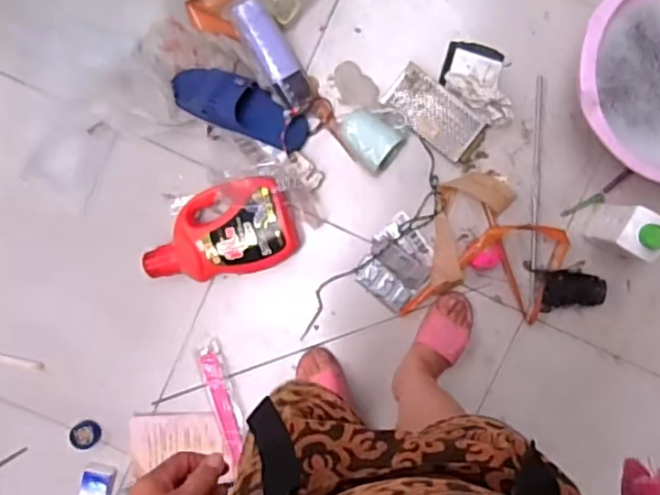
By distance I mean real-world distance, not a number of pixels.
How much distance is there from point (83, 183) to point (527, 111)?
865mm

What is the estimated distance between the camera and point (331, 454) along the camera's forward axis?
1.916 ft

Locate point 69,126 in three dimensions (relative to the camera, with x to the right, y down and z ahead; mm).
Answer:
(-477, -226, 1219)

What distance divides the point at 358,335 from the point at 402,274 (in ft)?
0.54

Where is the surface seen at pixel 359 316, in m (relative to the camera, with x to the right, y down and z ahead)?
(0.065, 0.134, 1.216)

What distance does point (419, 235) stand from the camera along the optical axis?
46.91 inches

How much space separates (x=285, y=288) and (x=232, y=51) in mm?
453

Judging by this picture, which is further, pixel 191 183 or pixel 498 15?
pixel 191 183

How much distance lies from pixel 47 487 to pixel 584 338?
1079 millimetres

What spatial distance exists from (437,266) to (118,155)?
2.121ft

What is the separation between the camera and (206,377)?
1.25m

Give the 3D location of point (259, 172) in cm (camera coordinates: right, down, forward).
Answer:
(-12.4, -14.0, 116.7)

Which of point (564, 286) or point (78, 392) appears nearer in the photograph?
point (564, 286)

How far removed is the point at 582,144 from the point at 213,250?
720mm

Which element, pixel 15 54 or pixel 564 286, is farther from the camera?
pixel 15 54

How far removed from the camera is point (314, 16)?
116.2 cm

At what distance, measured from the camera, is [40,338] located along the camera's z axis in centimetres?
131.3

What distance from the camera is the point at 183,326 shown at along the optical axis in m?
1.28

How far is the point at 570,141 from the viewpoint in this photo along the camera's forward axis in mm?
1132

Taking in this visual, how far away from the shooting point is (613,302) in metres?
1.15

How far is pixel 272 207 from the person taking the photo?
3.773 feet
